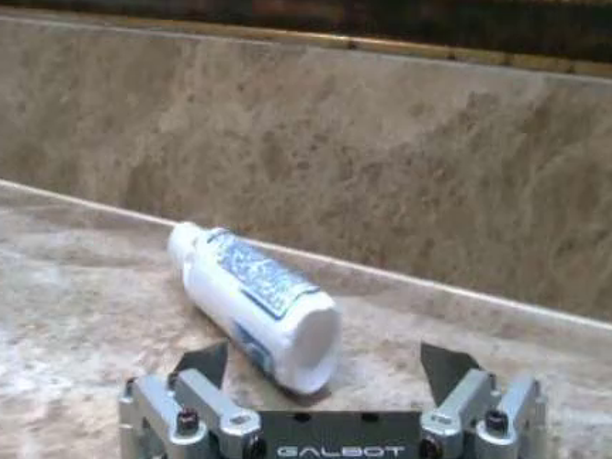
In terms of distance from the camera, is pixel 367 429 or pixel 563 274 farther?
pixel 563 274

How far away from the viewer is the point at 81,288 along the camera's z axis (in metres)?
0.281

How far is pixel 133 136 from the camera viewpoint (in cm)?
37.8

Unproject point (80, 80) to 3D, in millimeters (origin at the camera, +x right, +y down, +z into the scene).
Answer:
(-194, -96, 390)

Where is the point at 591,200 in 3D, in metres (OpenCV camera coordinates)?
(0.168, -0.013, 0.272)

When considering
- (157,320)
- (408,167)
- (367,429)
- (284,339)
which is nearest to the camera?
(367,429)

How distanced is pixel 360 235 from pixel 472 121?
0.303 ft

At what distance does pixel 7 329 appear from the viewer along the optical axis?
0.238 metres

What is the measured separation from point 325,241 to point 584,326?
0.166 meters

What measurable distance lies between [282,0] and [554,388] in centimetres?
24.4

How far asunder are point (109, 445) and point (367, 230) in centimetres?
19.6

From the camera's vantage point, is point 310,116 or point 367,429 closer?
point 367,429

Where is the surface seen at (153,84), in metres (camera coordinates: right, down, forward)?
(-0.123, -0.087, 0.366)

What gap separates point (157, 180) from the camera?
376 mm

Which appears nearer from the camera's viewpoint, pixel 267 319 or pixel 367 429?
pixel 367 429

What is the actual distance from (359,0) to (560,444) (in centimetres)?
22.2

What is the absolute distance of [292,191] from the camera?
337 mm

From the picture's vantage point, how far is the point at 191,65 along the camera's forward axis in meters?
0.353

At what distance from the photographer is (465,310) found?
281 millimetres

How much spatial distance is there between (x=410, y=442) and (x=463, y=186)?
0.197 meters

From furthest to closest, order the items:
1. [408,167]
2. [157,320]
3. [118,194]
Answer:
[118,194] → [408,167] → [157,320]

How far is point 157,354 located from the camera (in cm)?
23.1

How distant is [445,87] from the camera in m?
0.293
